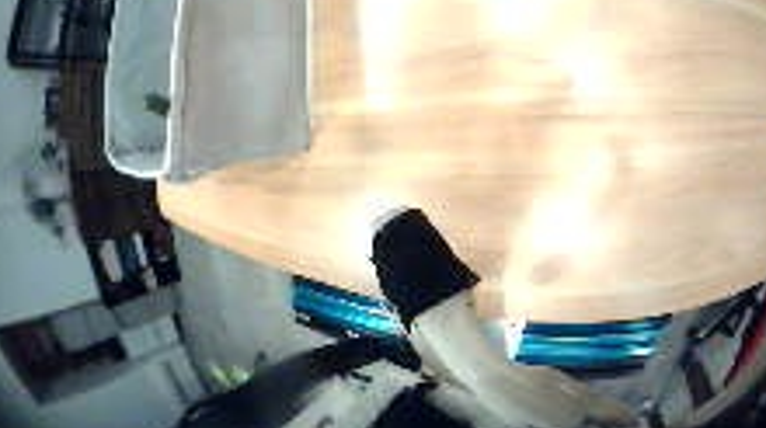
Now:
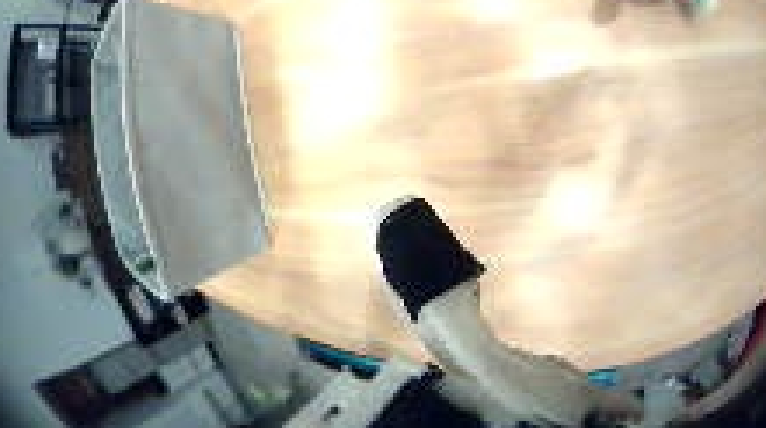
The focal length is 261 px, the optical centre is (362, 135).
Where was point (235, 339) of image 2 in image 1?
[203, 312]
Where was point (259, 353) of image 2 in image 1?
[227, 328]
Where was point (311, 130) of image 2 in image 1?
[389, 6]
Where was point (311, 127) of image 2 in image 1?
[389, 2]
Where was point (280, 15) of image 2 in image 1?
out of view
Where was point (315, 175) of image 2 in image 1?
[385, 53]
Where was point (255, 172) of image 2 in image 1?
[306, 56]
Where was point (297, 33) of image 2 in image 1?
out of view
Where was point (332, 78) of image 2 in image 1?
out of view
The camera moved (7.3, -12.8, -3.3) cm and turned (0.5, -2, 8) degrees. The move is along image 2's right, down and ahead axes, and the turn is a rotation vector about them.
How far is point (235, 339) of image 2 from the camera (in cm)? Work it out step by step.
In image 1: (203, 312)
Lens distortion: too large to triangulate
Depth by eye ≈ 193.7 cm
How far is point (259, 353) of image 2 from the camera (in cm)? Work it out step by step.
In image 1: (227, 328)
Lens distortion: too large to triangulate
Depth by eye ≈ 176.0 cm
